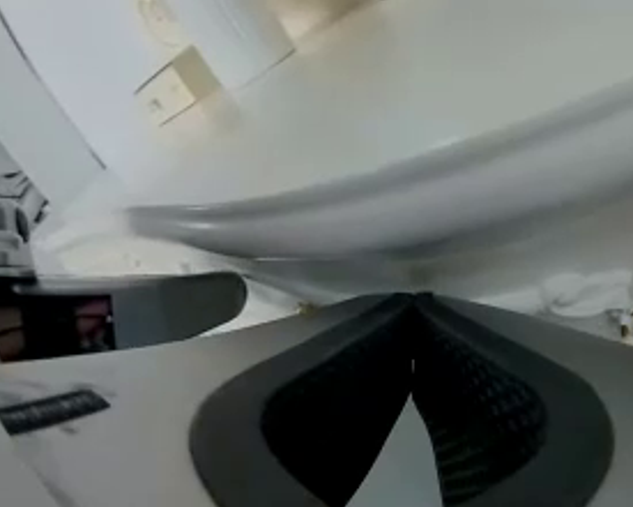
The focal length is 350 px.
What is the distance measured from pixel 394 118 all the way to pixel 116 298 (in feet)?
0.414

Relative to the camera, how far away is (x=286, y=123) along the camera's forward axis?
15.2 cm

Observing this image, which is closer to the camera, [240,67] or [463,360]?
[463,360]

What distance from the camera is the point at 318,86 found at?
0.163 m

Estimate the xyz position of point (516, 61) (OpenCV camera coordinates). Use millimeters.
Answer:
(51, -47, 69)

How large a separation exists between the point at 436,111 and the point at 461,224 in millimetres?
31

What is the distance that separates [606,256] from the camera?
0.081 metres

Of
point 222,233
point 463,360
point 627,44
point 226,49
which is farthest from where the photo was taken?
point 226,49

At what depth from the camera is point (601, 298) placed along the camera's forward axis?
0.087 m

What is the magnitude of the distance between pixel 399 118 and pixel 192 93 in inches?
22.20

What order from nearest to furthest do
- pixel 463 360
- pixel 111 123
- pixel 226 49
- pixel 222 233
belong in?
pixel 463 360
pixel 222 233
pixel 226 49
pixel 111 123

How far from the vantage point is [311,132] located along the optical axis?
130 mm

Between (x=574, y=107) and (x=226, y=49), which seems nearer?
(x=574, y=107)

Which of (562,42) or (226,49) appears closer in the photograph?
(562,42)

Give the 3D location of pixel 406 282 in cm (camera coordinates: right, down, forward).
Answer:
(3.0, 1.1, 12.1)

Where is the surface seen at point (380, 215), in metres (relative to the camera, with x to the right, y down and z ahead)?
(0.014, -0.008, 0.078)

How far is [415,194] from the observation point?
7.1cm

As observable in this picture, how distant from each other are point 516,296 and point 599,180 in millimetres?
53

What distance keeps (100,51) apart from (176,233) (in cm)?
90.4

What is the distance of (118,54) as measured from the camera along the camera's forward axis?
2.380 feet

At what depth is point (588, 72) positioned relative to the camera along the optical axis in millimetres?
50

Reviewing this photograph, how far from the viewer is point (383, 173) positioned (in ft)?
0.252

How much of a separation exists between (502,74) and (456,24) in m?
0.071
